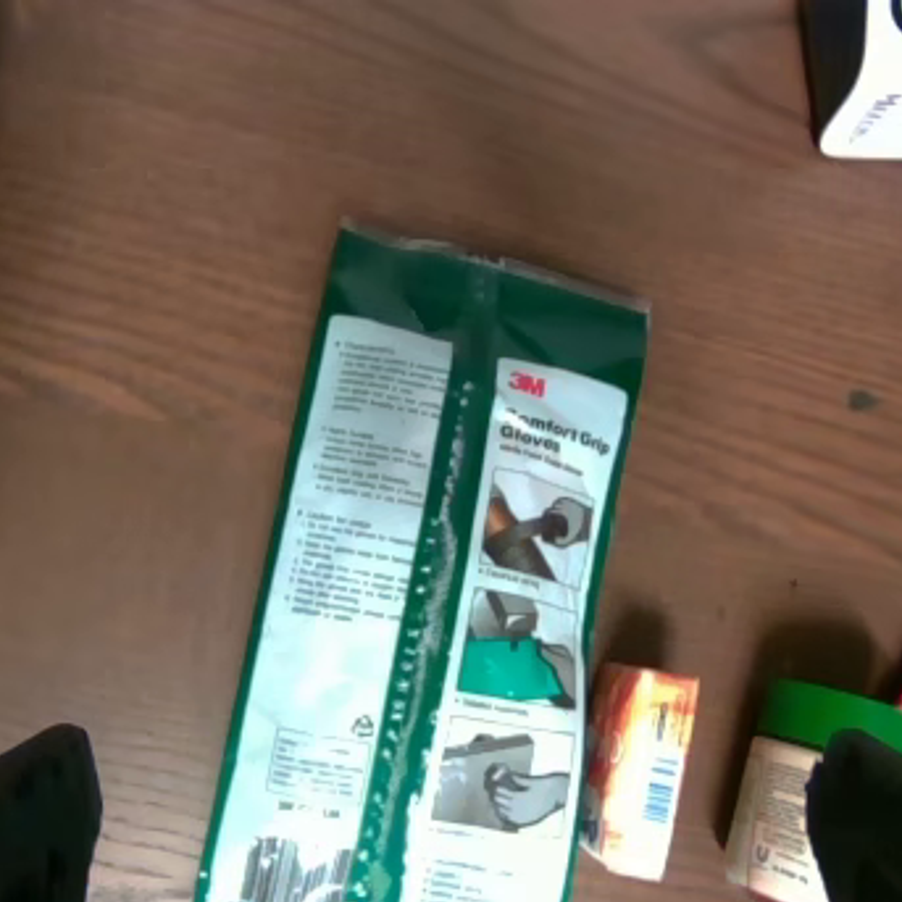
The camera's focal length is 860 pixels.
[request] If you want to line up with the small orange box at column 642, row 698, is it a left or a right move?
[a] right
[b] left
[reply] a
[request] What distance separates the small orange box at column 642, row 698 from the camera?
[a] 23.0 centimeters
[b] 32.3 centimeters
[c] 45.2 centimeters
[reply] b
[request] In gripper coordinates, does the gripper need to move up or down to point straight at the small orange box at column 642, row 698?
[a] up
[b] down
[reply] b
